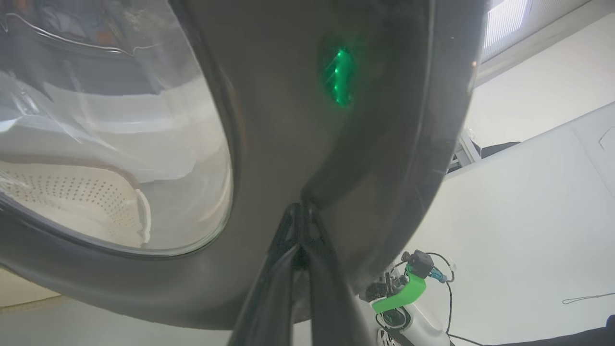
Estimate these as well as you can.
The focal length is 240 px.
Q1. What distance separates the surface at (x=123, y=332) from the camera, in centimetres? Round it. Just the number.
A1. 43

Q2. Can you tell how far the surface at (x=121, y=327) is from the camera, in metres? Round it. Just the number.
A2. 0.44

